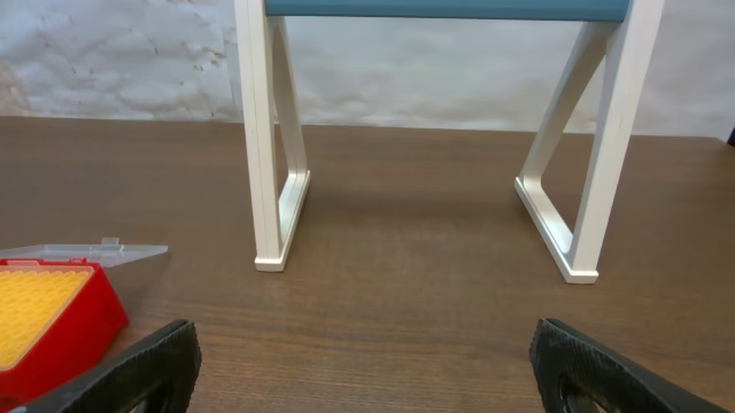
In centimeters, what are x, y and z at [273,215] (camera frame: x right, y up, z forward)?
(-8.0, -0.6, 32.9)

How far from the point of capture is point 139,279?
1.121 ft

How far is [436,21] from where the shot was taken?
1.771ft

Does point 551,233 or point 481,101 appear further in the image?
point 481,101

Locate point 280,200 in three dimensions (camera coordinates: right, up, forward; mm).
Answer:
(-95, 10, 422)

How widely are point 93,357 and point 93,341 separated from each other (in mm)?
12

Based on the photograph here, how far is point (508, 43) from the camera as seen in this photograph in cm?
55.0

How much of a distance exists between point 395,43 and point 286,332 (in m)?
0.446

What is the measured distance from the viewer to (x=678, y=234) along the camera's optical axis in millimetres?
399

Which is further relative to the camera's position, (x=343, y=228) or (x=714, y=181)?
(x=714, y=181)

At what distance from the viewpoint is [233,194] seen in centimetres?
45.6

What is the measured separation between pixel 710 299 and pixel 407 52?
46.1 cm

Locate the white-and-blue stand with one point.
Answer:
[276, 172]

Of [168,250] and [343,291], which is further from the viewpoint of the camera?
[168,250]

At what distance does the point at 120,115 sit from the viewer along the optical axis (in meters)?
0.639

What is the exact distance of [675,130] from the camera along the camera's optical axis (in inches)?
23.80

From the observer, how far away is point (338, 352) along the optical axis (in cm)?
28.2

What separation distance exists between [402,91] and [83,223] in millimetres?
459
